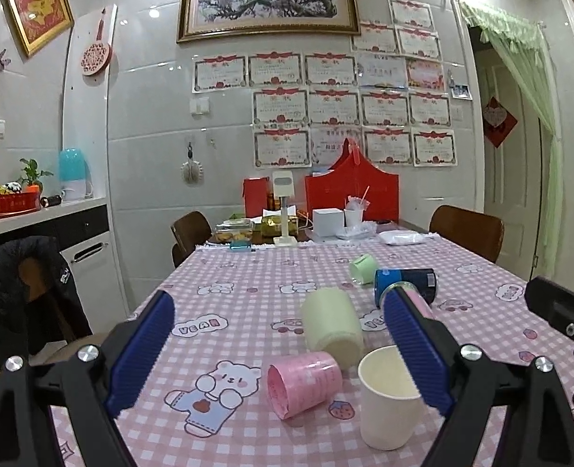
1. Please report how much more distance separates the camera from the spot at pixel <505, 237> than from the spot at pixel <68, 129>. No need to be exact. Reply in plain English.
Just about 2 ft.
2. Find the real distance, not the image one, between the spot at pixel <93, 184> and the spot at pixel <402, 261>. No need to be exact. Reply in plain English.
About 5 ft apart.
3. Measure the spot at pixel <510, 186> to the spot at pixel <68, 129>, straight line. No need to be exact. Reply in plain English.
Close to 10 ft.
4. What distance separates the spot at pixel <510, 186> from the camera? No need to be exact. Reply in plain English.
Approximately 6 ft.
